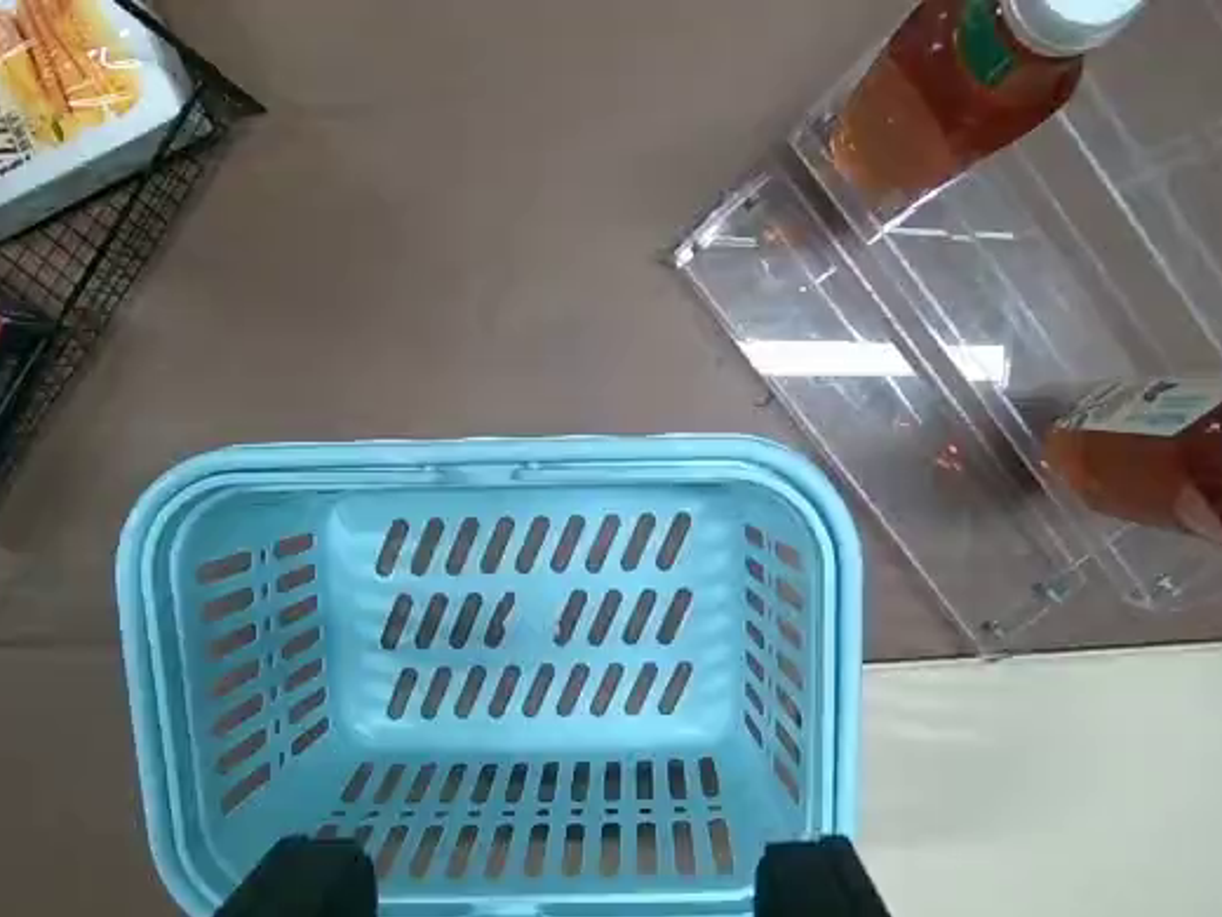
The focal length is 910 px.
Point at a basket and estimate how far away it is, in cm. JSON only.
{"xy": [548, 671], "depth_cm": 58.2}
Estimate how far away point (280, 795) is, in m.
0.490
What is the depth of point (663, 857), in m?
0.459
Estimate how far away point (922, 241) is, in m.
0.534
